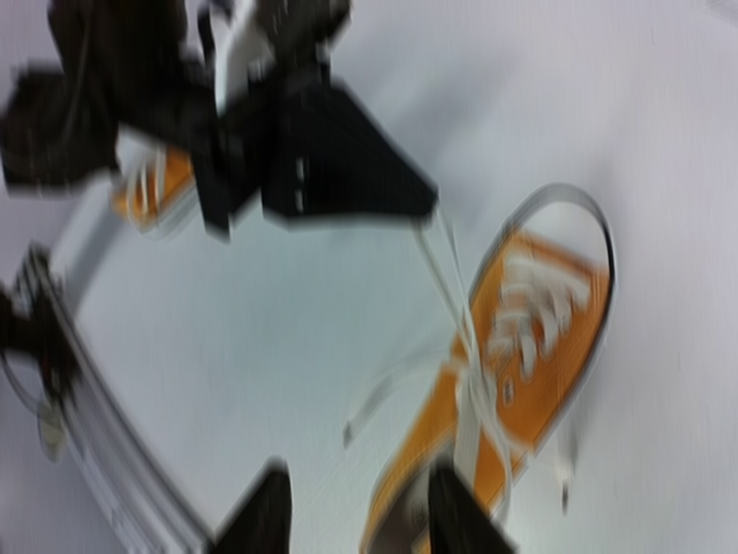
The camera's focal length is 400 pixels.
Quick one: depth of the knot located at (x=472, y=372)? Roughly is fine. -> The camera is 0.17m from the knot located at (x=472, y=372).
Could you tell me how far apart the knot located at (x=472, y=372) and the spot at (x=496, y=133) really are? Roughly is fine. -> It comes to 0.21m.
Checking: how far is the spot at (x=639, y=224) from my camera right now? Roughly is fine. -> 0.23m from the camera.
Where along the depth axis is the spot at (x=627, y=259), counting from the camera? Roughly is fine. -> It's 0.23m away.
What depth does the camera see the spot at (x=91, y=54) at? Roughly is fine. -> Close to 0.15m.
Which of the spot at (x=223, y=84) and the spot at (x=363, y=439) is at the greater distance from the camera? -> I'd go with the spot at (x=363, y=439).
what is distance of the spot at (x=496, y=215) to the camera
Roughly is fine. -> 0.27m.
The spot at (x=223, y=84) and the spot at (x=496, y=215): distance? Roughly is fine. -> Somewhere around 0.20m.
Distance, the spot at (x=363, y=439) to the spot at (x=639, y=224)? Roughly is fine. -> I'd say 0.24m.
